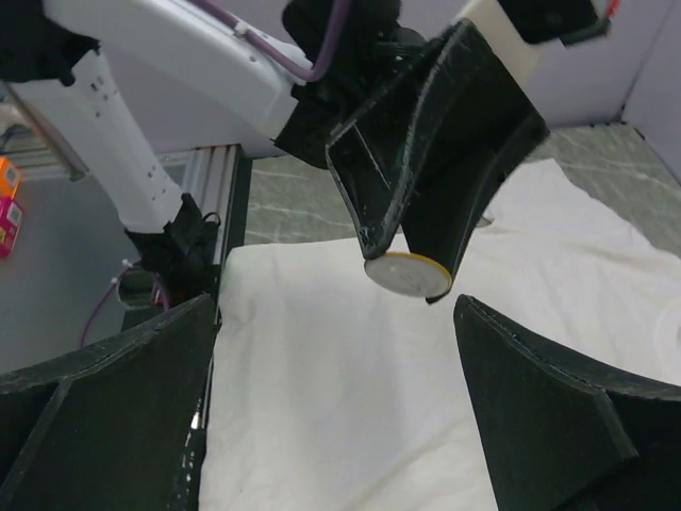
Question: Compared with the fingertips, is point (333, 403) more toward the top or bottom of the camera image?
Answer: bottom

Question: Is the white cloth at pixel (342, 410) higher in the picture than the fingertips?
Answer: no

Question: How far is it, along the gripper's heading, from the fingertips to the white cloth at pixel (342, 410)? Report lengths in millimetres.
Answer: 91 mm

